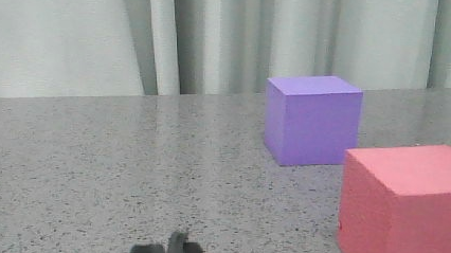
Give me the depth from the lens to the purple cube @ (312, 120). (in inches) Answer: 15.9 in
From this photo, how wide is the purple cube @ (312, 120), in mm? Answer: 77 mm
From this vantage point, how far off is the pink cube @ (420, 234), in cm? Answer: 23.7 cm
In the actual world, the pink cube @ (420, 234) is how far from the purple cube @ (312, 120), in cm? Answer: 18.0 cm
